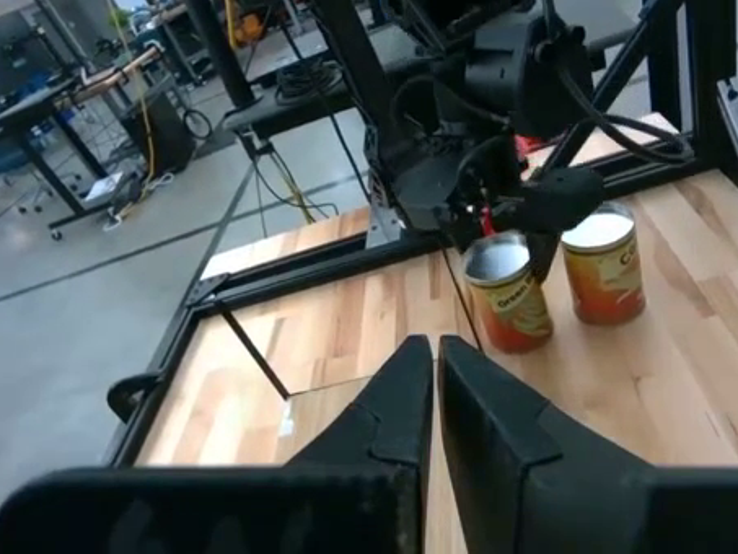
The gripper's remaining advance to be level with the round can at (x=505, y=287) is 0.34 metres.
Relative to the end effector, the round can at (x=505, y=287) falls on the right.
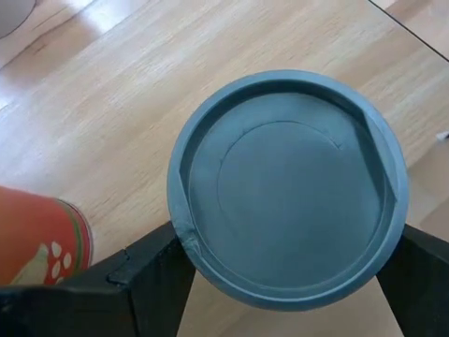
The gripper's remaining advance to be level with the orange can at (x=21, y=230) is 0.01 metres.
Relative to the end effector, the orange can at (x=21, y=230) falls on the left.
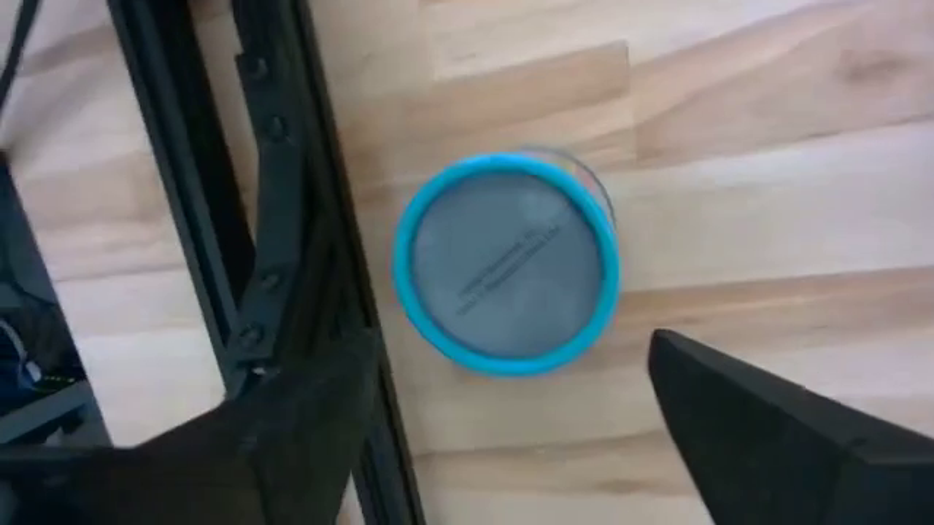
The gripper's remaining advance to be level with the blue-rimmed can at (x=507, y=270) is 0.03 metres.
